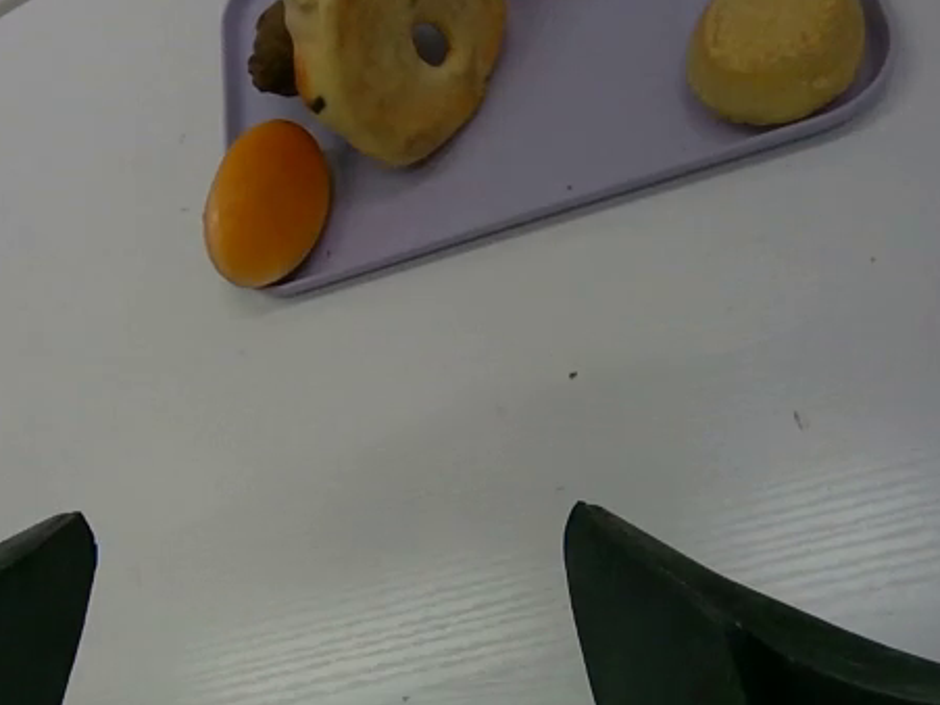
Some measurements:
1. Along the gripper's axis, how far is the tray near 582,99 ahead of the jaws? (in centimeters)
27.1 cm
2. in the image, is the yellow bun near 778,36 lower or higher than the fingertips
Higher
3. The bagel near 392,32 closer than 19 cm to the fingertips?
No
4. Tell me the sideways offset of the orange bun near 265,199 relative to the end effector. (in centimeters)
3.5 cm left
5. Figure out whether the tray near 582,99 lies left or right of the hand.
Right
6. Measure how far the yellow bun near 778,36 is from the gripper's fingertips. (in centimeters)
28.0 cm
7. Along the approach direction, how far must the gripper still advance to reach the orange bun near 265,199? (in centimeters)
24.2 cm
